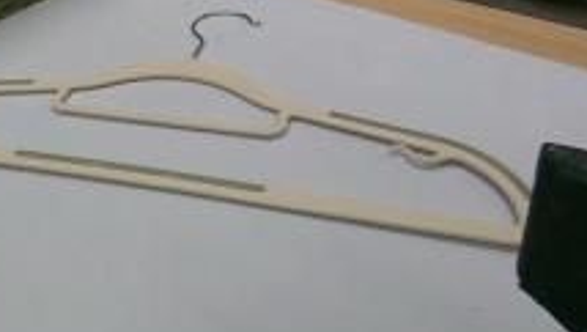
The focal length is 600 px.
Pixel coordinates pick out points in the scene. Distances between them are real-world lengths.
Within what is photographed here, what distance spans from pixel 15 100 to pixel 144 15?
0.454 feet

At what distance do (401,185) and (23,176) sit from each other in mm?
207

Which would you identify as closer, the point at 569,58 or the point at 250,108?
the point at 250,108

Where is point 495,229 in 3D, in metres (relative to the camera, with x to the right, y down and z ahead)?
(0.093, 0.029, 0.305)

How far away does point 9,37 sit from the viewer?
1.431ft

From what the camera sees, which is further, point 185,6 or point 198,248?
point 185,6

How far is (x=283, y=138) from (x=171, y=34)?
0.489 ft

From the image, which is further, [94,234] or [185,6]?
[185,6]

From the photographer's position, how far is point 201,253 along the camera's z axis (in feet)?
0.935

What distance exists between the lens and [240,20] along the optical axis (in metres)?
0.461

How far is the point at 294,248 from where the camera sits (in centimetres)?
29.2

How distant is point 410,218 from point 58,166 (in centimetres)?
19.0

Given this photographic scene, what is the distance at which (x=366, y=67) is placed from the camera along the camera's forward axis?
41.4 centimetres

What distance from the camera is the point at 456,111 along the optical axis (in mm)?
379

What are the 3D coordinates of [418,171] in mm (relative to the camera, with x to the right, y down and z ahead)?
(65, 2, 337)

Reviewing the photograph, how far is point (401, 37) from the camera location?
0.444 metres

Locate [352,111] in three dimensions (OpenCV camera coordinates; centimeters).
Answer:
(3.5, -3.4, 37.6)

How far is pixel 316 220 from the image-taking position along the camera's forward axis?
30.6 centimetres

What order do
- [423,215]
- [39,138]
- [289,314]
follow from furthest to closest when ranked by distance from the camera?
[39,138]
[423,215]
[289,314]

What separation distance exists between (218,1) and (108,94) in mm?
149

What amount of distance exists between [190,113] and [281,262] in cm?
12.7

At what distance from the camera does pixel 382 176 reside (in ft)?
1.089

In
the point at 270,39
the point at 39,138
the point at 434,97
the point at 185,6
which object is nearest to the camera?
the point at 39,138
